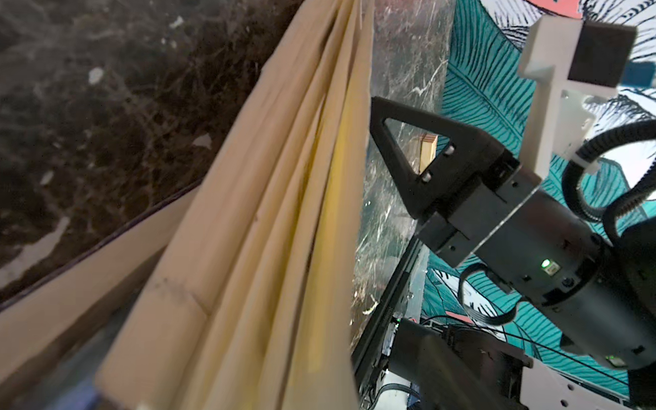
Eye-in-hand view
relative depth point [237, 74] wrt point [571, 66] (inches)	-2.6
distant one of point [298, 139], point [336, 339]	point [298, 139]
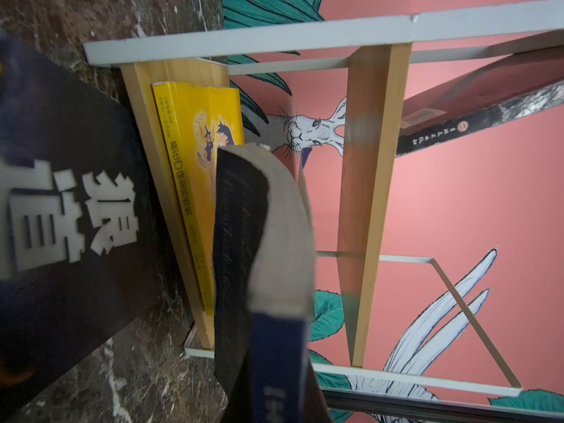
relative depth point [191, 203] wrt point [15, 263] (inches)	4.3
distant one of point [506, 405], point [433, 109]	point [506, 405]
